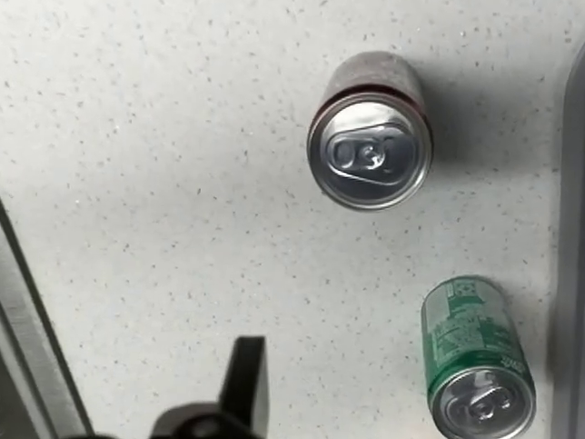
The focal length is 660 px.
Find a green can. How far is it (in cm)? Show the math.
Position in the image: (479, 379)
Opposite edges: (426, 377), (520, 346)
Size in the image = √((520 − 426)² + (377 − 346)²) = 99 px
True size ≈ 5.3 cm
Distance = focal length × true size / size in the image = 660 × 5.3 / 99 = 35.3 cm
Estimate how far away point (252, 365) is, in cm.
14.4
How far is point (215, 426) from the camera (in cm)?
11.3
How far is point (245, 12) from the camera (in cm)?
36.5
